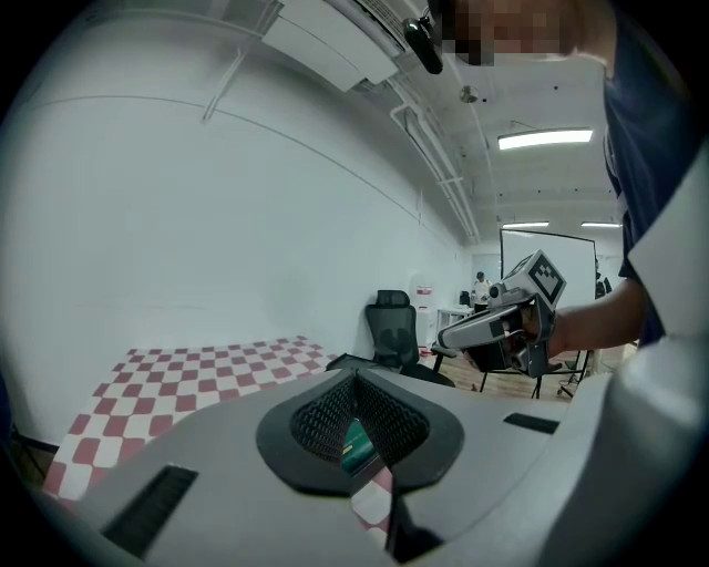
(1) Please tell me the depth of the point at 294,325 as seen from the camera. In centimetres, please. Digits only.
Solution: 104.5
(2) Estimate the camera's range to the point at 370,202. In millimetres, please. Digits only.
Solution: 1559
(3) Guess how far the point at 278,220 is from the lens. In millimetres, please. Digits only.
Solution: 946
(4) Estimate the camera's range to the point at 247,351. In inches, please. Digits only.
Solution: 28.6
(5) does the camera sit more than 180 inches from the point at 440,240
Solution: no
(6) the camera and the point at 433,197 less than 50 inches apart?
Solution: no
